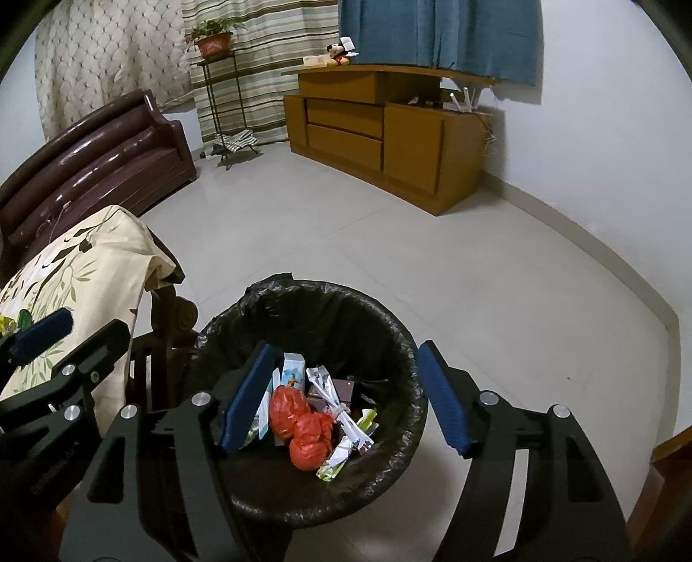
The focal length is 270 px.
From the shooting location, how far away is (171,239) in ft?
4.11

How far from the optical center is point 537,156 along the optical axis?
3.465ft

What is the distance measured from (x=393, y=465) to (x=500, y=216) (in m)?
1.41

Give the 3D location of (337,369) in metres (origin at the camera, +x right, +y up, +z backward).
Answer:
(-0.011, -0.106, -0.306)

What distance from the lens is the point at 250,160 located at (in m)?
1.93

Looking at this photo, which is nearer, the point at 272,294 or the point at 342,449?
the point at 342,449

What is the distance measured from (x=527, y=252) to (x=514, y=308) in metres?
0.38

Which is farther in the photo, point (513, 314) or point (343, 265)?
point (343, 265)

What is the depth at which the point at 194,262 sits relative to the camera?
1.10 m

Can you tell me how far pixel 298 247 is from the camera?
3.672 feet

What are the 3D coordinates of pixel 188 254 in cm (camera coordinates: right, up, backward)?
(-77.6, 12.3, -114.7)

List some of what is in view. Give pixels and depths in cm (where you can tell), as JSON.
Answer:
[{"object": "floral cloth", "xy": [74, 277]}, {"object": "black liner", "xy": [389, 320], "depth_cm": 24.9}, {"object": "red bag", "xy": [303, 428], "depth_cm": 23.2}]

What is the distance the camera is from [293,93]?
1823mm

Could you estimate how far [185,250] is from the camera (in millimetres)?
1170

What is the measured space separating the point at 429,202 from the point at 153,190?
1842 millimetres

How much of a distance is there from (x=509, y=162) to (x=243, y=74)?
209.0cm

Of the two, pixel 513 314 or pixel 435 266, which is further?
pixel 435 266

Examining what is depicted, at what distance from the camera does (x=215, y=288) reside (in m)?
0.99
